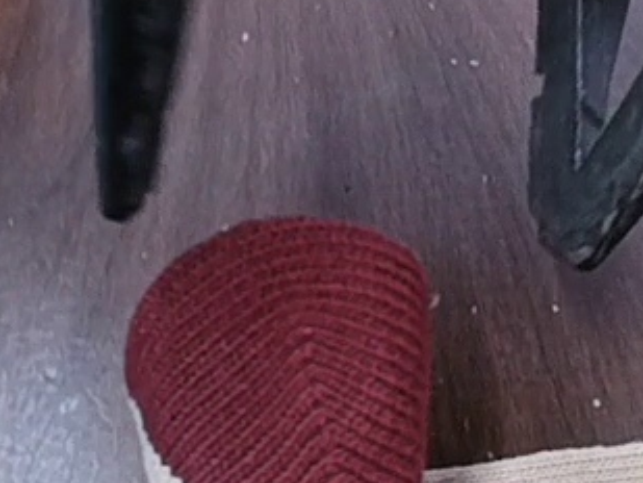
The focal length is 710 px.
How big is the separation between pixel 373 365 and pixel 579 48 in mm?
71

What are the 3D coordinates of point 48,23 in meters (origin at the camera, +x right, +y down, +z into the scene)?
(-0.083, -0.068, 0.199)

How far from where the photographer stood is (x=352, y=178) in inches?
6.38

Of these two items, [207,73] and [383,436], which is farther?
[207,73]

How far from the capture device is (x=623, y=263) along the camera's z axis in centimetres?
15.0

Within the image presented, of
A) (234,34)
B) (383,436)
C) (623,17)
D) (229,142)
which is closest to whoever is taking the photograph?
(383,436)

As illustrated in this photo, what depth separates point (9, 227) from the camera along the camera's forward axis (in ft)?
0.496

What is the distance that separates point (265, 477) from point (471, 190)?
0.100 meters

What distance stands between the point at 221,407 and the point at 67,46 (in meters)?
0.148

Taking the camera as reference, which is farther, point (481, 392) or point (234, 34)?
point (234, 34)

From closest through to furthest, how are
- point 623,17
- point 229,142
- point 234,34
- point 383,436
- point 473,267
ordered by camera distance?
1. point 383,436
2. point 623,17
3. point 473,267
4. point 229,142
5. point 234,34

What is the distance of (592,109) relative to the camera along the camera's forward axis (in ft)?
0.376

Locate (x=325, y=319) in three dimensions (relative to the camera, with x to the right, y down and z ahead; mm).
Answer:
(0, 9, 83)

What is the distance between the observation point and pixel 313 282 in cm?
8.4

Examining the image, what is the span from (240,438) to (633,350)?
0.093 m

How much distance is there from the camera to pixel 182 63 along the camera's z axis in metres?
0.187

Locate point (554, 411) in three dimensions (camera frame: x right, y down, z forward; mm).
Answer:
(45, 32, 128)

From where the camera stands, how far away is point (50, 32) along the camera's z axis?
19.7 centimetres

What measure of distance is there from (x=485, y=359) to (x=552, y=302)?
0.069 feet

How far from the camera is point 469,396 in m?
0.130

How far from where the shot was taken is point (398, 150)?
0.167 meters

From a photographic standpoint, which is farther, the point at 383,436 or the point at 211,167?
the point at 211,167

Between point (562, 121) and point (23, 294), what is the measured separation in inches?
4.42
